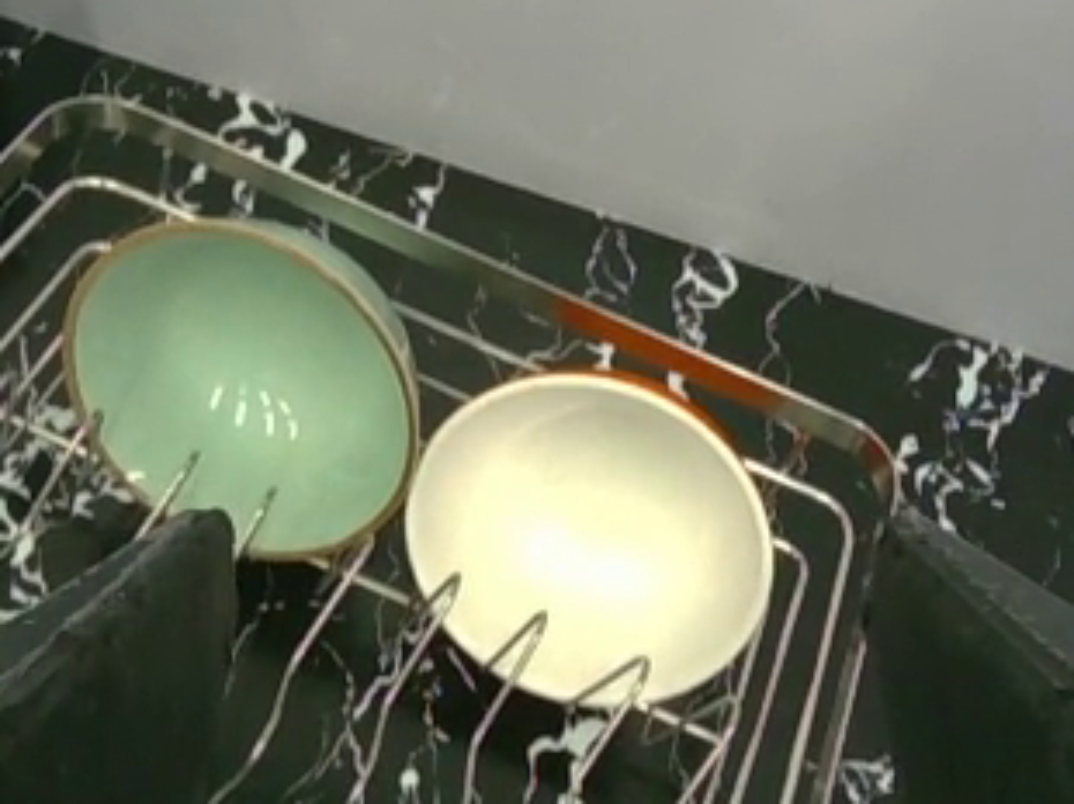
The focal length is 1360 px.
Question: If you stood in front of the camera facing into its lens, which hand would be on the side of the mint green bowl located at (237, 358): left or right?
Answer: right

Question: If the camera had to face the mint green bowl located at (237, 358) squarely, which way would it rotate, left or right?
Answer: left

